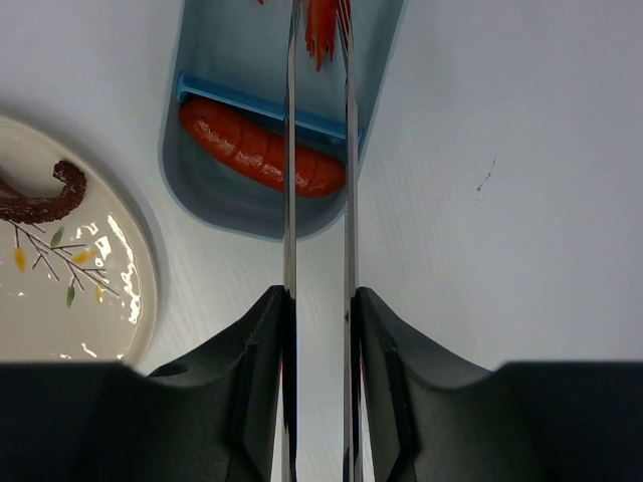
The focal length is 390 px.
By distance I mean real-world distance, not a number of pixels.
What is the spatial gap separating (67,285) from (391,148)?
0.717ft

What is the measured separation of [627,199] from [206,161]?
0.935ft

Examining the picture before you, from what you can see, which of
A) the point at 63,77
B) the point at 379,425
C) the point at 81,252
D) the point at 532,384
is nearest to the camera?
the point at 532,384

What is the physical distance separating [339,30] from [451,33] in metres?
0.067

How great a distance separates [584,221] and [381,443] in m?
0.256

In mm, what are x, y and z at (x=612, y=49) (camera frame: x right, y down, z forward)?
(178, -121, 241)

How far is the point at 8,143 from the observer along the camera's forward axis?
0.702 ft

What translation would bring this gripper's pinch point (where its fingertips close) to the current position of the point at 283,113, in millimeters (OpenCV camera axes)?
(-20, -88, 57)

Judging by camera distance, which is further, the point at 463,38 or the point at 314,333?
the point at 314,333

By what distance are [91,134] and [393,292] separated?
212 millimetres

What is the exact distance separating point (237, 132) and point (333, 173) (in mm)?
55

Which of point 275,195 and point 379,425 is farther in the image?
point 275,195

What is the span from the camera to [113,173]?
23.1cm

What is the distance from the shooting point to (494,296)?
0.932 feet

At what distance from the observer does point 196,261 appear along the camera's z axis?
9.95 inches

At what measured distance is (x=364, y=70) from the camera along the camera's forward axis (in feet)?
0.737

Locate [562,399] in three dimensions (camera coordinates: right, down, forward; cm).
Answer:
(2.0, 1.3, 3.2)

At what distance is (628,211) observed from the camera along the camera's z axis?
0.903 ft

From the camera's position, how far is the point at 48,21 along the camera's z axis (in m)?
0.206

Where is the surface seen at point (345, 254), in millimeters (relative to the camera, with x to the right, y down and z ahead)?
(13, 6, 262)

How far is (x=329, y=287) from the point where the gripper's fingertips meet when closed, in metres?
0.119

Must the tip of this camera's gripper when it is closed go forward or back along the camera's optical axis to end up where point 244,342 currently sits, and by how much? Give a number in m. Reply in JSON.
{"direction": "back", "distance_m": 0.058}

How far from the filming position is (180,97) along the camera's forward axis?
0.195m

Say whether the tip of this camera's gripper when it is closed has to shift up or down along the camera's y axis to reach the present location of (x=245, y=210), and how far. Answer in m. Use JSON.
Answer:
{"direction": "up", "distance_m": 0.040}

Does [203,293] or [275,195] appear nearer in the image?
[275,195]

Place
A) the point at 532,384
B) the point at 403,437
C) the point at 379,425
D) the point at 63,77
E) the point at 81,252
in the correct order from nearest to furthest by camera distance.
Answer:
the point at 532,384 < the point at 403,437 < the point at 379,425 < the point at 63,77 < the point at 81,252

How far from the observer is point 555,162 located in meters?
0.259
